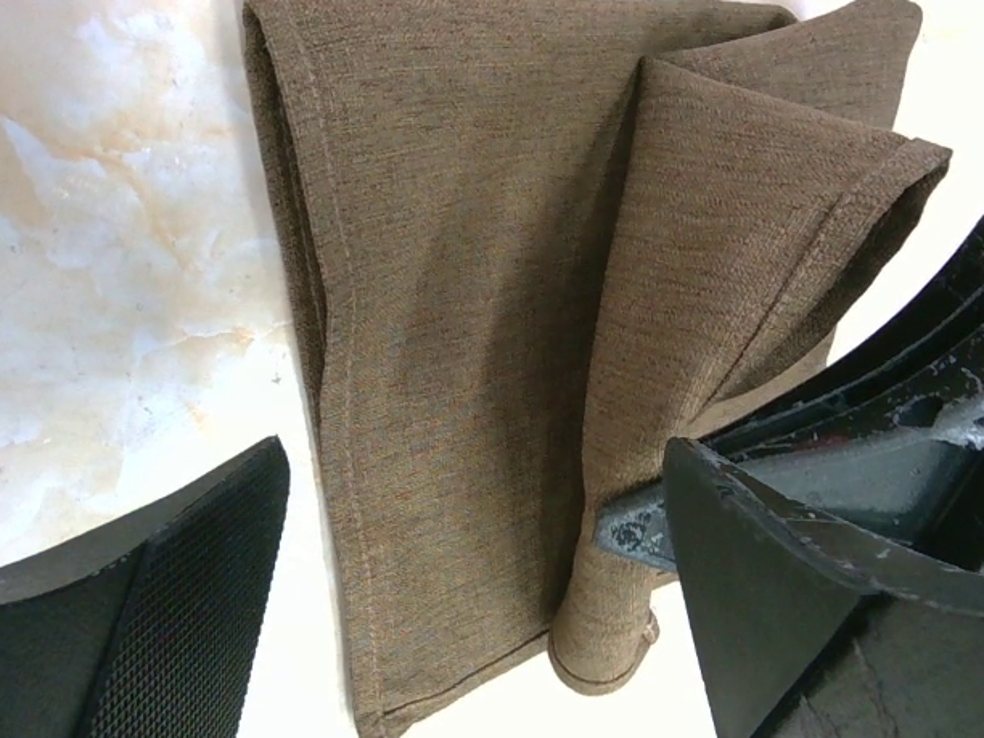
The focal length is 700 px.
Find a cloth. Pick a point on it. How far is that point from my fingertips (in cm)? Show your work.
Where the fingertips would meet: at (476, 457), depth ≈ 14.9 cm
Cloth: at (598, 188), depth ≈ 23.7 cm
Ahead = object depth - fingertip depth = 23.7 - 14.9 = 8.8 cm
Right of the fingertips ≈ 4.2 cm
Down from the fingertips ≈ -8.0 cm
Distance = sqrt(ahead^2 + right^2 + down^2) = sqrt(8.8^2 + 4.2^2 + (-8.0)^2) = 12.6 cm
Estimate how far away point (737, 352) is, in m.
0.163
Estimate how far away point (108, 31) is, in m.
0.149
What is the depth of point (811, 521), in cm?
9.7
